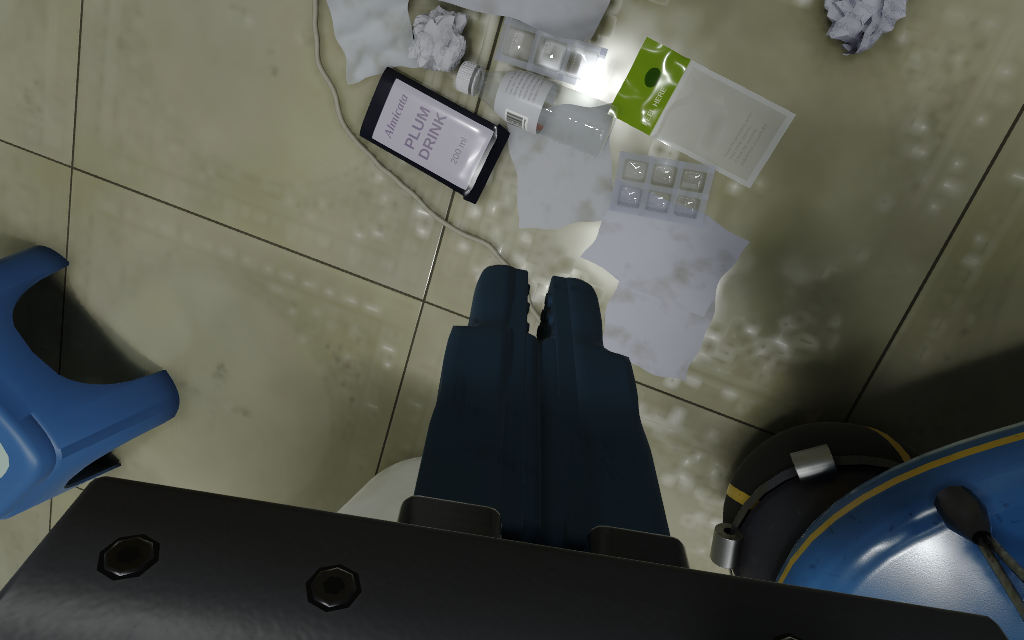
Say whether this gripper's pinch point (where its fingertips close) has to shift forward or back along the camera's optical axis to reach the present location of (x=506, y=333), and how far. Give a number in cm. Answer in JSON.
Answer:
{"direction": "back", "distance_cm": 3.4}

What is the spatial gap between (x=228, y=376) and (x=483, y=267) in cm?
40.1

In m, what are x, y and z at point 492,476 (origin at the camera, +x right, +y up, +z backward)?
(-0.003, -0.021, -0.087)

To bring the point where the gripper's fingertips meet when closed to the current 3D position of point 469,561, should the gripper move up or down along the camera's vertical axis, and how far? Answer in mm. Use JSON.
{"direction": "down", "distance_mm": 22}

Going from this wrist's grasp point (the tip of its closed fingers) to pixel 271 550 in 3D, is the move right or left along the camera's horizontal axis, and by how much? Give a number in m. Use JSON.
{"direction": "left", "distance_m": 0.026}

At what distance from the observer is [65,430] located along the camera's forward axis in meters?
0.780

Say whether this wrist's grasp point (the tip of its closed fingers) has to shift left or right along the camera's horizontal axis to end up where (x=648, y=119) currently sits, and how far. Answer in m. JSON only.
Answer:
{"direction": "right", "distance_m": 0.138}

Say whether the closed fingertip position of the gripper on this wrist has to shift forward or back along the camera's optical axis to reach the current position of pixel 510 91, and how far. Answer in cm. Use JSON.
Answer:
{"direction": "forward", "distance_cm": 50.0}

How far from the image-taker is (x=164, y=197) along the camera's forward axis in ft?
2.743

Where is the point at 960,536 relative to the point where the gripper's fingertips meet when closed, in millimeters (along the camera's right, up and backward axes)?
(314, -152, -311)

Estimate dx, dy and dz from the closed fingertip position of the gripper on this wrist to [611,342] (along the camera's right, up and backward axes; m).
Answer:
(0.112, -0.025, -0.608)

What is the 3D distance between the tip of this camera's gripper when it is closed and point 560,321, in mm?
26

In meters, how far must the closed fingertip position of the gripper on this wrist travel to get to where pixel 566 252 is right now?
0.597

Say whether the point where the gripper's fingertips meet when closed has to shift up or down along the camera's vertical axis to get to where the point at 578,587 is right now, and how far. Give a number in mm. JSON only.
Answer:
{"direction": "down", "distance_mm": 25}

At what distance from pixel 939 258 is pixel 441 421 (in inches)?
28.39

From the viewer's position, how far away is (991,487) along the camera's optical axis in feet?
1.485

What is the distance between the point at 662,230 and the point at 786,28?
0.735ft

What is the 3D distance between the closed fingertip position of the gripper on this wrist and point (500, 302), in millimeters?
25

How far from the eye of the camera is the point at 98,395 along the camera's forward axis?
82.8cm

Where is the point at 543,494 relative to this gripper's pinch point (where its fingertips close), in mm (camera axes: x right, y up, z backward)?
(1, -23, 64)
